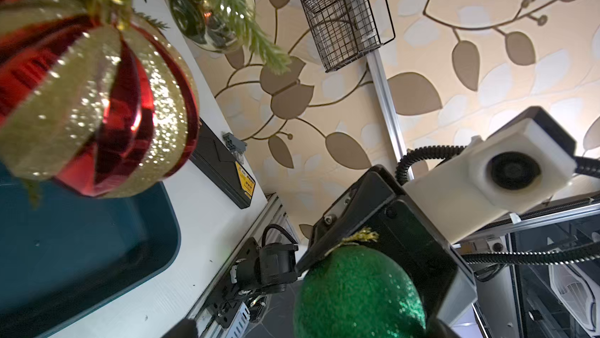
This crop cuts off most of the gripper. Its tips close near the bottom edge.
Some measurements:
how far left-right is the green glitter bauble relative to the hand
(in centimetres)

right: 1.7

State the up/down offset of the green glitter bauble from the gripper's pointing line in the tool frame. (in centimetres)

up: 1.2

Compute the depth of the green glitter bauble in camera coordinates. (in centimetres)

8.7

